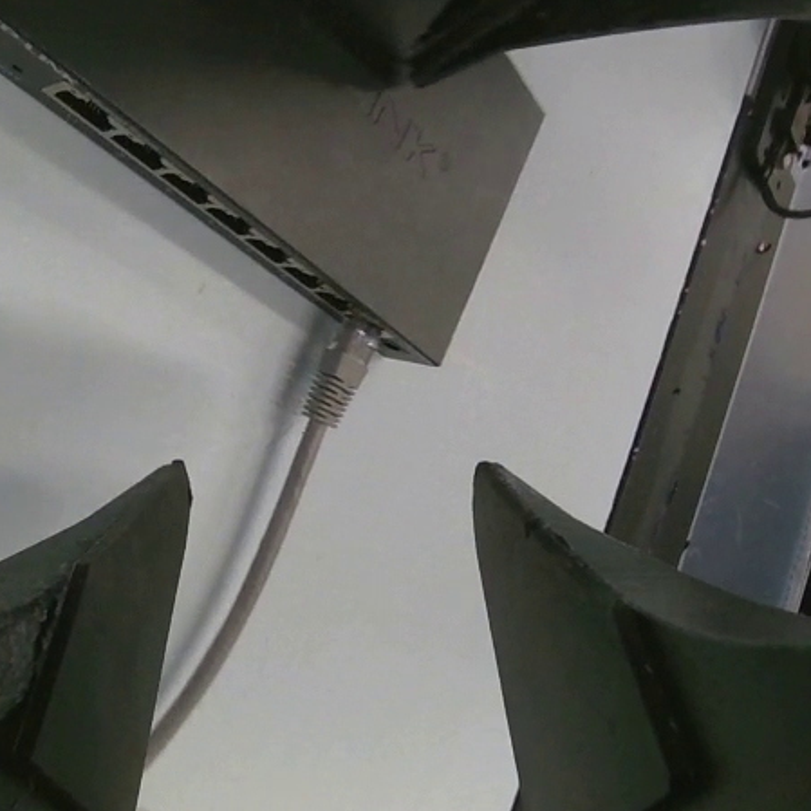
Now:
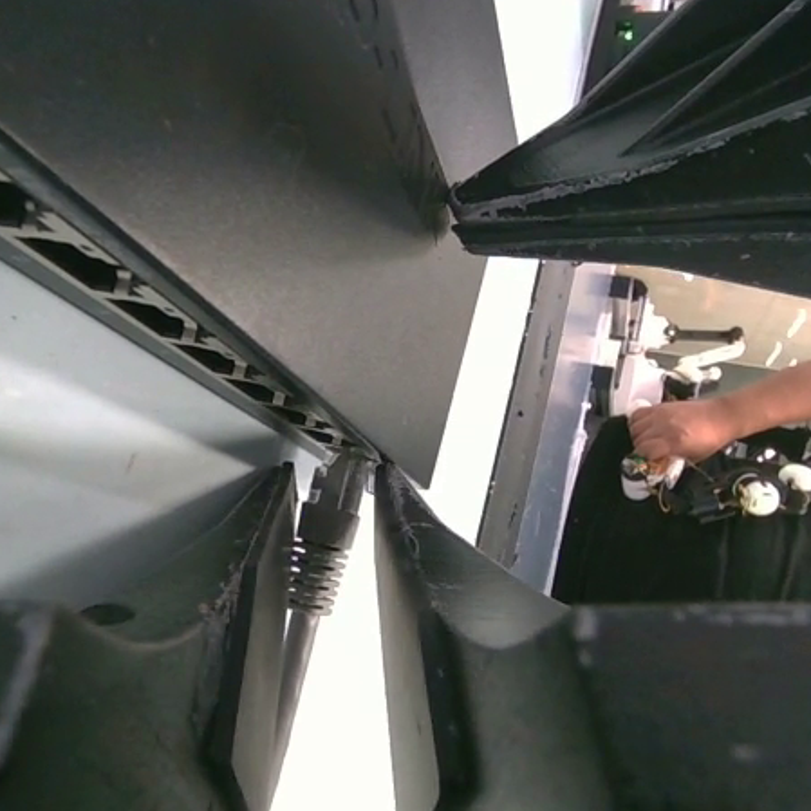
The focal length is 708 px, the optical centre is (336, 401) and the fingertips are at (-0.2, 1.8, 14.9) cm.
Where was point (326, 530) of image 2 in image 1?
[332, 365]
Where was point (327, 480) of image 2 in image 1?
[342, 336]
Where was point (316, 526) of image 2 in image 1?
[327, 360]
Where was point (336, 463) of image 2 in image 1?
[349, 323]
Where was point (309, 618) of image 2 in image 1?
[317, 425]
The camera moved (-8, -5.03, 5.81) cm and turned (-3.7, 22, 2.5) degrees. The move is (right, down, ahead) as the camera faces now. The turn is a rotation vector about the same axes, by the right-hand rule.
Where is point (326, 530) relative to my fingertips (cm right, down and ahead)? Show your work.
Same point in image 1: (332, 365)
Lens distortion: small
Corrected for the turn = (332, 365) rotated by (3.7, -22, -2.5) degrees = (42, 320)
Parallax in x = 42 - 326 = -284 px
Pixels from centre = 42 - 336 = -294 px
Depth = (focal length * move right - pixels from centre * move ahead) / parallax = (708 * (-8) - (-294) * 5.81) / (-284) = (-5664 - (-1708.14)) / (-284) = -3955.86 / (-284) = 13.9 cm
Right of the camera = (x - centre x) * depth / focal length = (326 - 336) * 13.9 / 708 = -0.2 cm
Down from the camera = (y - centre y) * depth / focal length = (530 - 401) * 13.9 / 708 = 2.5 cm
From the fingertips = (right, down, depth) - fingertips = (-0.2, 2.5, 13.9) - (-0.2, 1.8, 14.9) = (0.0, 0.7, -1.0) cm
Would closing now pinch that exact spot? yes
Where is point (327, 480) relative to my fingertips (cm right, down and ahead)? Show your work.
Same point in image 1: (342, 336)
Lens distortion: small
Corrected for the turn = (342, 336) rotated by (3.7, -22, -2.5) degrees = (51, 288)
Parallax in x = 51 - 327 = -276 px
Pixels from centre = 51 - 336 = -285 px
Depth = (focal length * move right - pixels from centre * move ahead) / parallax = (708 * (-8) - (-285) * 5.81) / (-276) = (-5664 - (-1655.85)) / (-276) = -4008.15 / (-276) = 14.5 cm
Right of the camera = (x - centre x) * depth / focal length = (327 - 336) * 14.5 / 708 = -0.2 cm
Down from the camera = (y - centre y) * depth / focal length = (480 - 401) * 14.5 / 708 = 1.6 cm
From the fingertips = (right, down, depth) - fingertips = (-0.2, 1.6, 14.5) - (-0.2, 1.8, 14.9) = (0.0, -0.2, -0.4) cm
Would closing now pinch that exact spot? yes
